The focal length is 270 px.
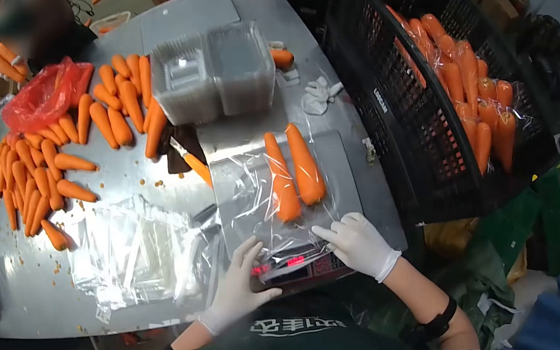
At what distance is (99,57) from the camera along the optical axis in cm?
76.9

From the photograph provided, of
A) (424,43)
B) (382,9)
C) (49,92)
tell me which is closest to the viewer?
(382,9)

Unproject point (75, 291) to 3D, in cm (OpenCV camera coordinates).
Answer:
(-63.3, 35.8, 58.5)

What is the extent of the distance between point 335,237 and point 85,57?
3.728 feet

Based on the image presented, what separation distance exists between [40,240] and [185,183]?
1.991 ft

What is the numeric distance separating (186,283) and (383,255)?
0.464 meters

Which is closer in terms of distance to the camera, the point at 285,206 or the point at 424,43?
the point at 285,206

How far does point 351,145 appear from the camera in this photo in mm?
683

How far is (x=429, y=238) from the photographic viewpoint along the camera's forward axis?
1.420 m

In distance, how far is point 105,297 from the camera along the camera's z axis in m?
0.576

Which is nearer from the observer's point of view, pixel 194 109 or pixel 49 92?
pixel 194 109

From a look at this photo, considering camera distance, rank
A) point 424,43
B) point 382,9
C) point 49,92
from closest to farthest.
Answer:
point 382,9 → point 424,43 → point 49,92

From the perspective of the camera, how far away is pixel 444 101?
1.226 feet

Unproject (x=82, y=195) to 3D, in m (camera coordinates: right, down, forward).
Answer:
(-0.586, 0.049, 0.633)

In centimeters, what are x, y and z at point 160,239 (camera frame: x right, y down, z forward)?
(-30.2, 16.2, 61.1)

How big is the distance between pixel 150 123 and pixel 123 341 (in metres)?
1.399

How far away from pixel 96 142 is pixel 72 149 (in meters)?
0.119

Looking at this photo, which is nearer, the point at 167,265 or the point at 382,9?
the point at 382,9

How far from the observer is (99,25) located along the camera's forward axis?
156.4 cm

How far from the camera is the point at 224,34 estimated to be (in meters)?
0.571

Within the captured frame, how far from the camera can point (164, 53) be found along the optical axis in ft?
1.857

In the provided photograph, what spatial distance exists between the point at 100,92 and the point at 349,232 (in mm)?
787

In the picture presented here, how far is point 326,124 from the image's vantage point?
2.267 feet
